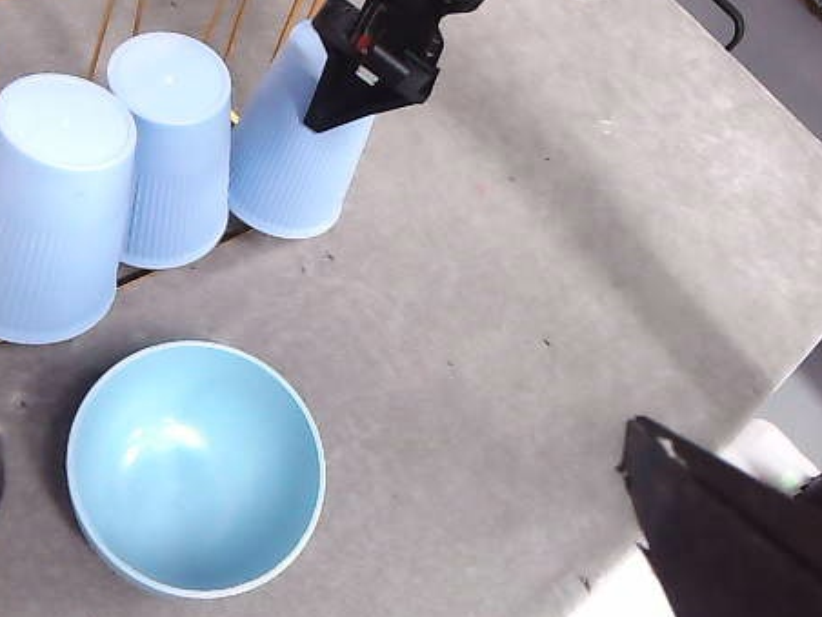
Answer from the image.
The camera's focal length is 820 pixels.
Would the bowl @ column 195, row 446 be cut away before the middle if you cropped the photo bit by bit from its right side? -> No.
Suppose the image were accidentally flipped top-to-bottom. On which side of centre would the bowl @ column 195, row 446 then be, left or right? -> Left.
